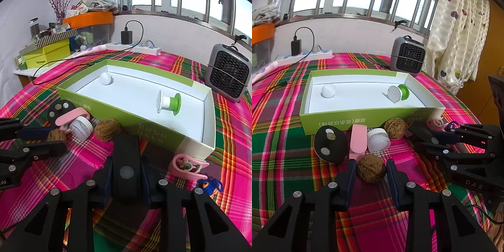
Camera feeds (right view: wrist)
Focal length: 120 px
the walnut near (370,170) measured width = 29mm.
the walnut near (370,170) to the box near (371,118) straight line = 71mm.
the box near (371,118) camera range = 154mm.
